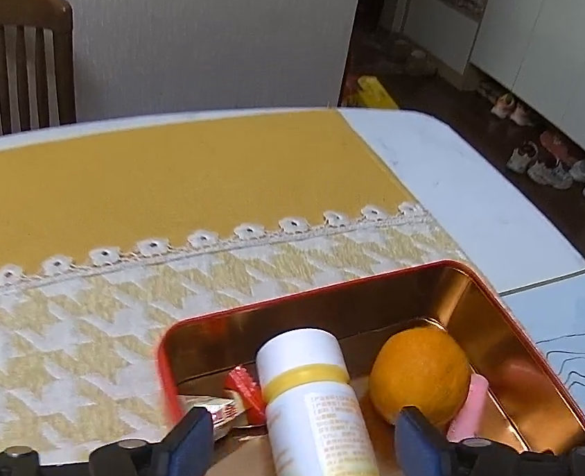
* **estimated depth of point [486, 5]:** 225cm.
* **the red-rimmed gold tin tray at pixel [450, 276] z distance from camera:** 30cm.
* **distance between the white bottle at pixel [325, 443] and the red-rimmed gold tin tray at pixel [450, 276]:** 13cm.
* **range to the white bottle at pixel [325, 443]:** 21cm.
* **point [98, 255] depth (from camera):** 34cm.
